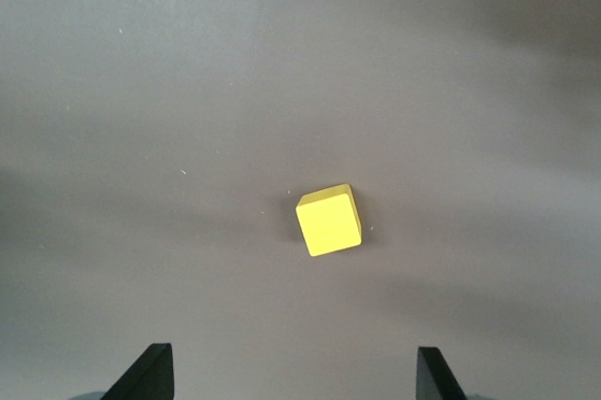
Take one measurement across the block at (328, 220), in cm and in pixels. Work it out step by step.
Physical span ≈ 5.4 cm
Edges: (300, 227), (359, 213)
Span in the image = sqrt((359 - 300)^2 + (227 - 213)^2) = 61 px
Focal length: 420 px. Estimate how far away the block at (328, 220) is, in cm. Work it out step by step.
Distance = focal length * physical span / span in the image = 420 * 5.4 / 61 = 37.2 cm
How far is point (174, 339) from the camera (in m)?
0.470
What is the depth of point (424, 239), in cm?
42.1
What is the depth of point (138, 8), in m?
0.389
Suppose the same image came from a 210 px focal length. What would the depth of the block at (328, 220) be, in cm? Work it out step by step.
Distance = focal length * physical span / span in the image = 210 * 5.4 / 61 = 18.6 cm
